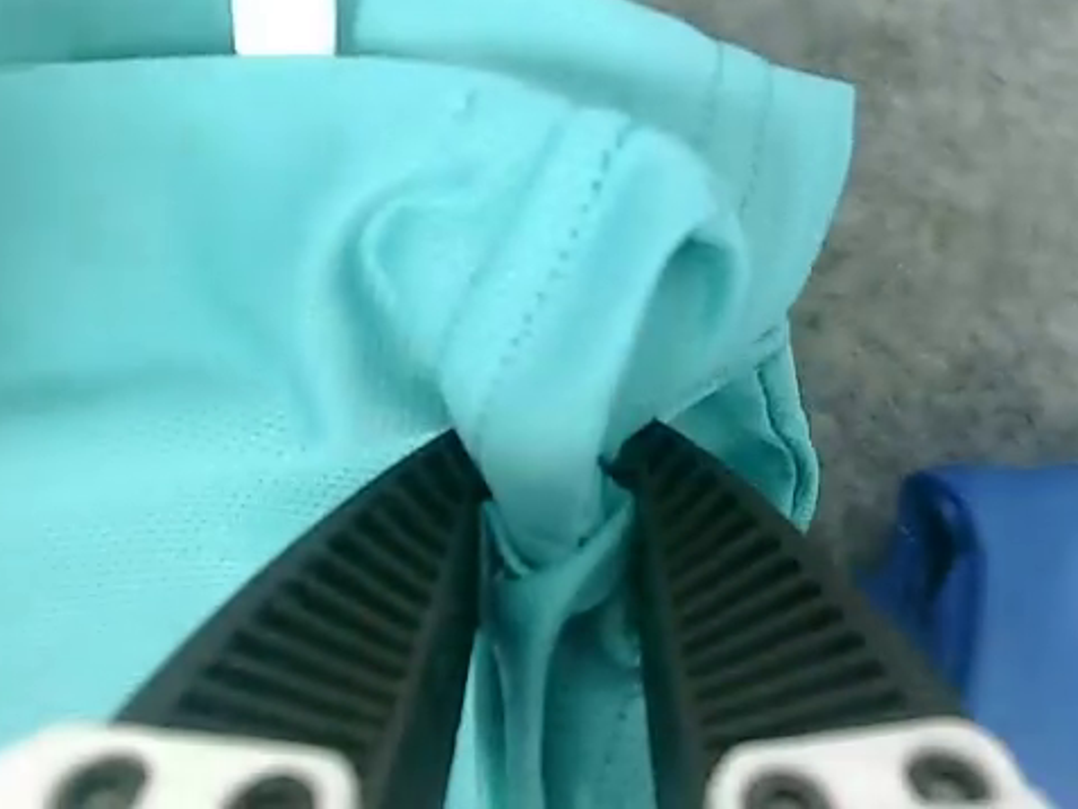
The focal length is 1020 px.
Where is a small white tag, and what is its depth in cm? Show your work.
Position in the image: (283, 1)
Endpoints: (231, 5), (335, 5)
Span in pixels = 335 - 231 = 104 px
Real span ≈ 1.3 cm
Depth = focal length · real span / span in pixels = 1020 · 1.3 / 104 = 12.8 cm
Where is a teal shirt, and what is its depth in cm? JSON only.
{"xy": [202, 279], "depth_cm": 12.4}
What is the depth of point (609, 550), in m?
0.12
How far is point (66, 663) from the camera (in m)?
0.13
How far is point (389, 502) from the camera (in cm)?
10.6
